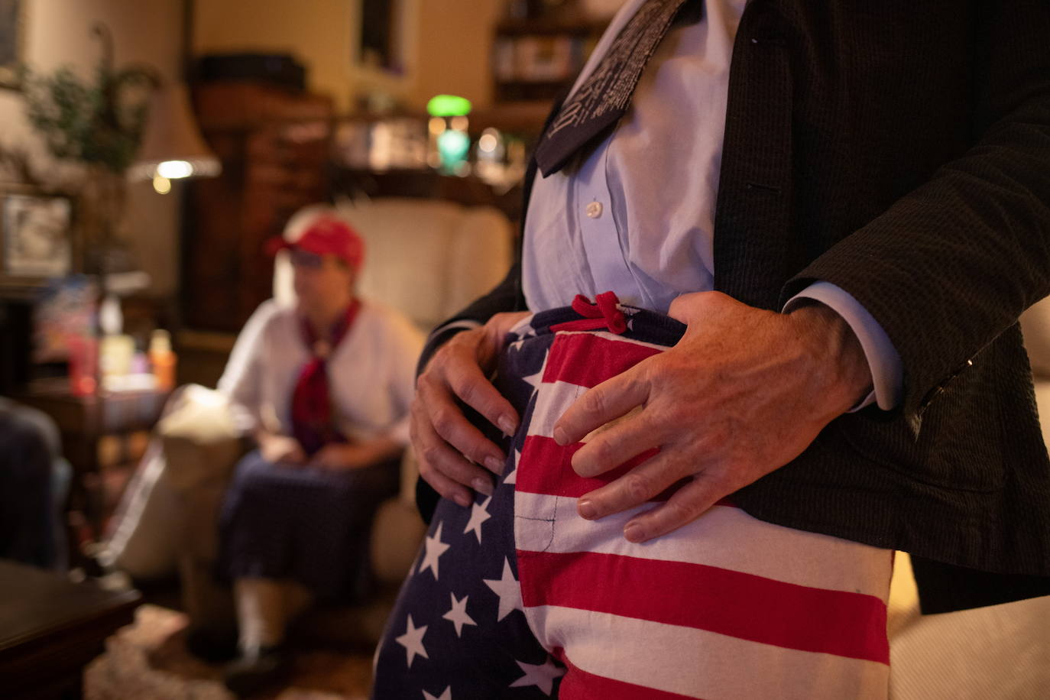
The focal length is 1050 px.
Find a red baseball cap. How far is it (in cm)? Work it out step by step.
Pixel: (325, 241)
Endpoints: (268, 241), (364, 244)
Size in pixels = √((364 - 268)² + (244 - 241)²) = 96 px
Physical size ≈ 25.5 cm
Distance from the camera = focal length × physical size / size in pixels = 1050 × 25.5 / 96 = 278.9 cm
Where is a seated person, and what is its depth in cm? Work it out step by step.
Pixel: (311, 443)
Endpoints: (264, 682), (348, 229)
Size in pixels = √((348 - 264)² + (682 - 229)²) = 461 px
Physical size ≈ 119.0 cm
Distance from the camera = focal length × physical size / size in pixels = 1050 × 119.0 / 461 = 271.0 cm
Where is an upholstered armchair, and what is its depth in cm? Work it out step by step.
Pixel: (211, 438)
Endpoints: (183, 598), (466, 208)
Size in pixels = √((466 - 183)² + (598 - 208)²) = 482 px
Physical size ≈ 129.2 cm
Distance from the camera = focal length × physical size / size in pixels = 1050 × 129.2 / 482 = 281.5 cm
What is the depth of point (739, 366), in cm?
98.0
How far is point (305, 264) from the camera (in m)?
2.786
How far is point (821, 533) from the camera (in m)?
0.990
